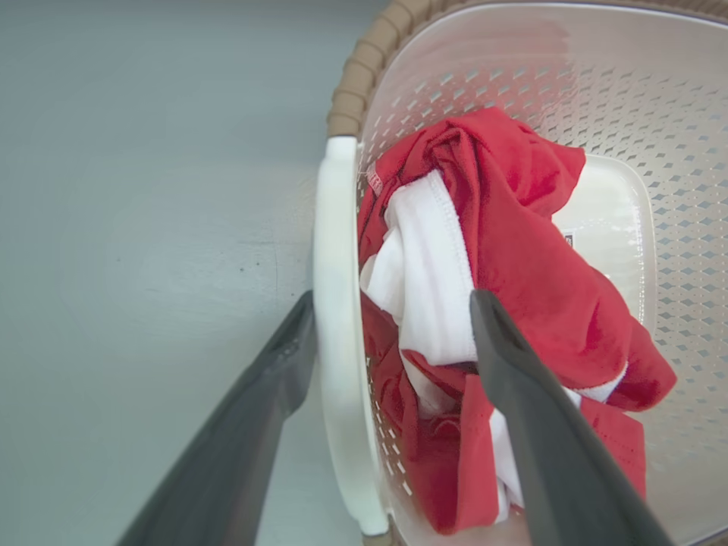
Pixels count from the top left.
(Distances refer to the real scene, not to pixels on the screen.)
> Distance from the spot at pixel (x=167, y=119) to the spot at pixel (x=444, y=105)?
Roughly 6.1 in in a straight line.
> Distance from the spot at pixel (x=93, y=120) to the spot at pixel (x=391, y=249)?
Roughly 7.1 in in a straight line.
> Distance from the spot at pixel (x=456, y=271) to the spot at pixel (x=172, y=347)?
Roughly 6.4 in in a straight line.
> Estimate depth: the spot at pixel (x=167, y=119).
The spot at pixel (x=167, y=119) sits about 8.5 in away.
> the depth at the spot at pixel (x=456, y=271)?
About 6.1 in.
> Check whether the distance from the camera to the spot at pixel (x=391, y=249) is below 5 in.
no
